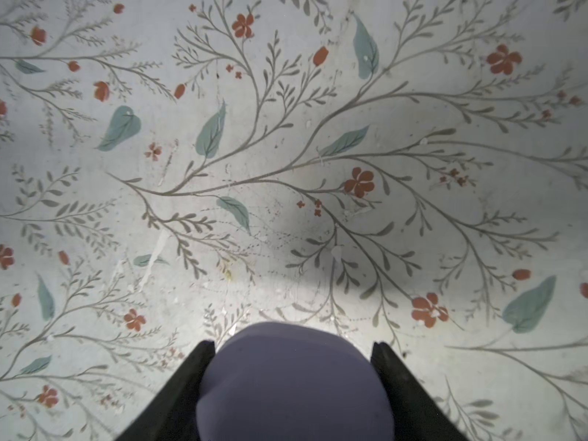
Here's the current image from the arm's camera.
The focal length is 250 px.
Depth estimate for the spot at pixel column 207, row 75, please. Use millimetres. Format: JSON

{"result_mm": 146}

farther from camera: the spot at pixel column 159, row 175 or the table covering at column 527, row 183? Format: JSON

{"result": "spot at pixel column 159, row 175"}

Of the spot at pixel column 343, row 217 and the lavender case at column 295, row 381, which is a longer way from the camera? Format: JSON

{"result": "spot at pixel column 343, row 217"}

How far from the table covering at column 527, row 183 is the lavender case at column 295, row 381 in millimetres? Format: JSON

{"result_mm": 145}

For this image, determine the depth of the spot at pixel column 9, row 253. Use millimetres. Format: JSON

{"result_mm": 174}

